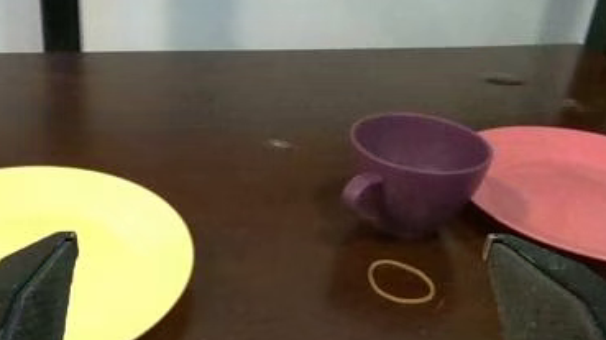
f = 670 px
Please work out how wide the purple cup is. Use mm.
72 millimetres
Report the depth value at the purple cup. Use mm.
398 millimetres
